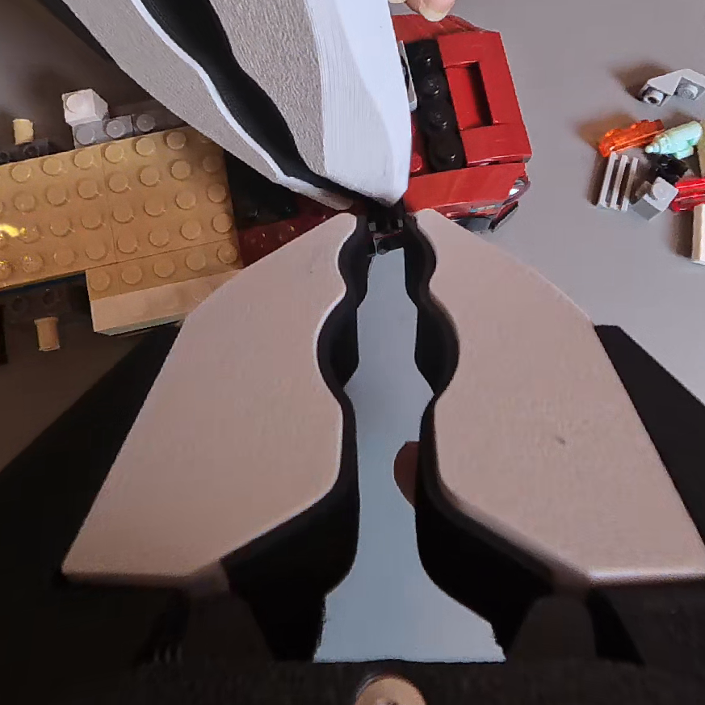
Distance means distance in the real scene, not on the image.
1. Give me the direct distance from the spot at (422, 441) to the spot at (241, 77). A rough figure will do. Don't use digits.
eight centimetres
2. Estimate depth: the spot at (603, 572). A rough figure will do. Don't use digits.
seven centimetres
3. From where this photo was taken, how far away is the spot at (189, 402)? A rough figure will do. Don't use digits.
nine centimetres
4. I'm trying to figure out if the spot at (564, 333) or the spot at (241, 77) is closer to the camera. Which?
the spot at (564, 333)
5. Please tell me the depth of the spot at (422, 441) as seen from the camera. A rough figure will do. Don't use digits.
eight centimetres
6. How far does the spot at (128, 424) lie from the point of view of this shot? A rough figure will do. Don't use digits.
eight centimetres
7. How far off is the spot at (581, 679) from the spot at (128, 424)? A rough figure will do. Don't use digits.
six centimetres
